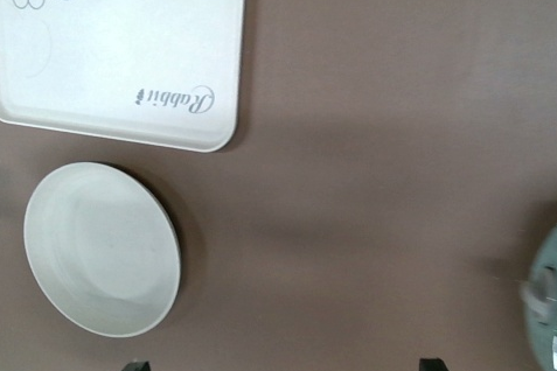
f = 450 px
Prompt: Not the length, the width: how wide is the plate at (101, 242)? Use a full sentence.
Response: Measured across, the plate at (101, 242) comes to 0.197 m.

